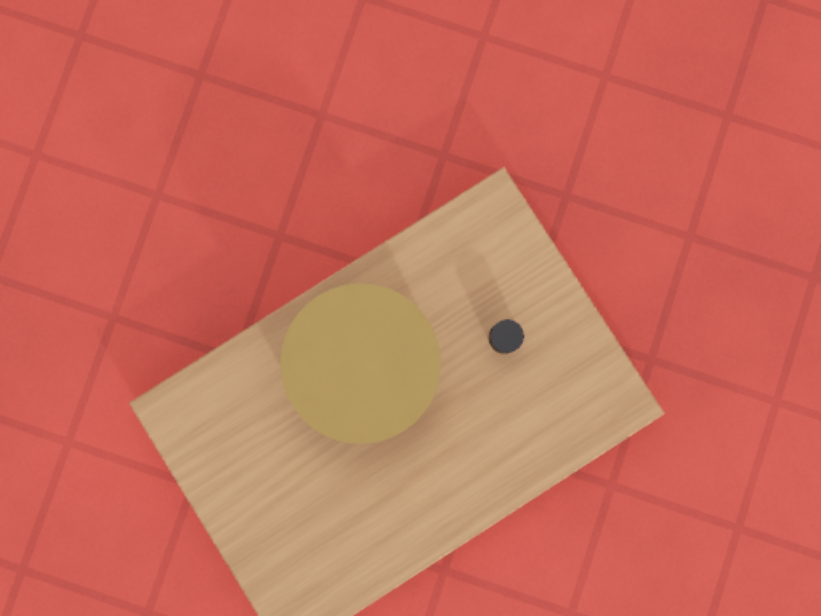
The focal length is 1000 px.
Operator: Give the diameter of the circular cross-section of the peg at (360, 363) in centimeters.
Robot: about 3.9 cm
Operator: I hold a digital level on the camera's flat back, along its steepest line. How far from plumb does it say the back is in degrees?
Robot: about 85 deg
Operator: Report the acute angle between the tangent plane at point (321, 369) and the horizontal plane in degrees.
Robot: about 0 deg
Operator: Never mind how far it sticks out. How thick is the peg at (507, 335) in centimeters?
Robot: about 0.8 cm
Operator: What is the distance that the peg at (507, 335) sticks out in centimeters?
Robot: about 0.9 cm
